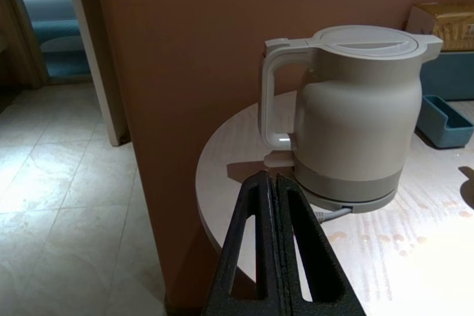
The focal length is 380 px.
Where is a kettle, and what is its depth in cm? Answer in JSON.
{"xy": [358, 111], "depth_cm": 38.8}
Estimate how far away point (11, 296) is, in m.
1.219
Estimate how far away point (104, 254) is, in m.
1.346
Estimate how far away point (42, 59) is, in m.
2.391
